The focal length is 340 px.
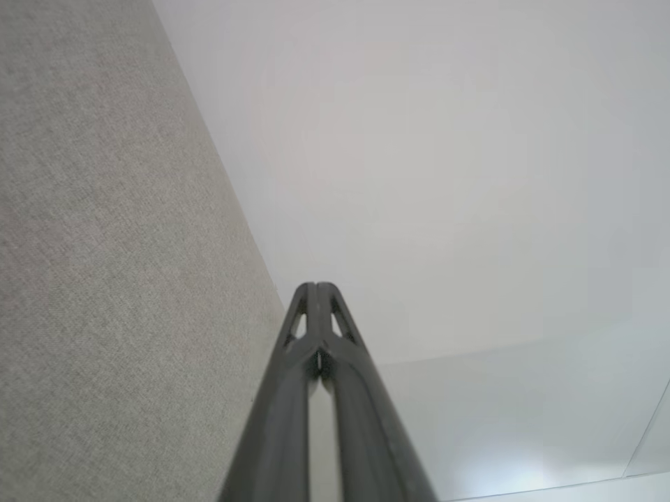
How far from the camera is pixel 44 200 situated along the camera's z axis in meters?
0.163

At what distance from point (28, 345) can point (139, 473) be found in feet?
0.329

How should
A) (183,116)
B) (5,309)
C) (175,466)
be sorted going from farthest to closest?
(183,116)
(175,466)
(5,309)

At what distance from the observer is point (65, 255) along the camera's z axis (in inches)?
6.67

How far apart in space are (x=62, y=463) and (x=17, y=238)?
0.106 m

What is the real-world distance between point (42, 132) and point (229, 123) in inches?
16.29

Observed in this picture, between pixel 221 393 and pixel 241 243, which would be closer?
pixel 221 393

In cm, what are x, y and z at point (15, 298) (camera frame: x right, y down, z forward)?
(-14.1, 2.1, 14.2)

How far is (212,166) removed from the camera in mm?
366

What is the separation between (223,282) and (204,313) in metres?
0.050

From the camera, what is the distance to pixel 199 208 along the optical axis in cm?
31.6

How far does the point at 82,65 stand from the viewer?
0.672 ft

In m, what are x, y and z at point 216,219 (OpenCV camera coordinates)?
(-0.120, -0.032, 0.345)

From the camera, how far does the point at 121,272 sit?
204 millimetres

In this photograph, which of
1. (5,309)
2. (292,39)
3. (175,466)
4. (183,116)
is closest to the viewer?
(5,309)

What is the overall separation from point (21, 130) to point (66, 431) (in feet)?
0.489

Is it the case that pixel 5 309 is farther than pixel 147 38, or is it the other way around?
pixel 147 38

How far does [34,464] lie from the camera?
0.456 ft

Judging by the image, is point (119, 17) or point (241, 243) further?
point (241, 243)

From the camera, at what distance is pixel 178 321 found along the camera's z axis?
9.78 inches

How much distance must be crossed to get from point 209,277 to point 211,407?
0.107 metres

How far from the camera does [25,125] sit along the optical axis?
0.160 meters

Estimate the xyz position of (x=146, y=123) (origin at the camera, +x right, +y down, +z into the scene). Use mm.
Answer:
(-148, -101, 259)
